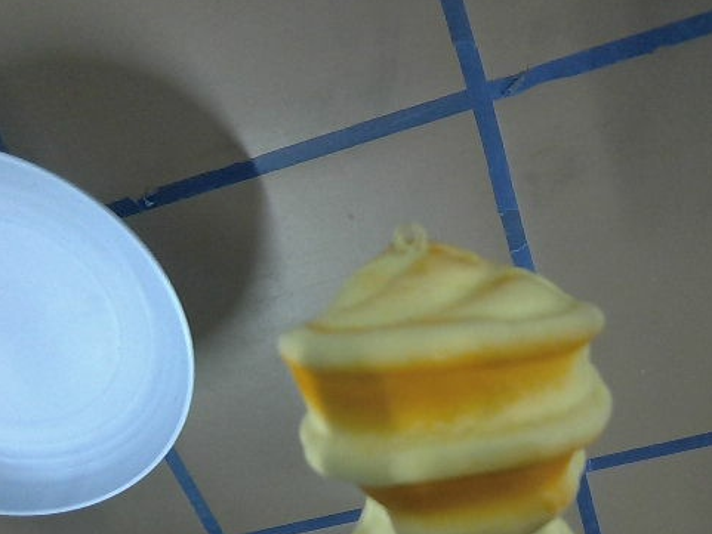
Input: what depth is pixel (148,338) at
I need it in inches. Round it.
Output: 16 in
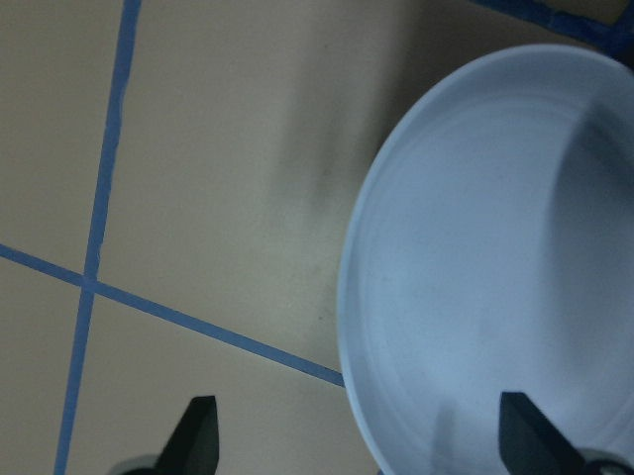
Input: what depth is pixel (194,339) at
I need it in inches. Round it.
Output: 12 in
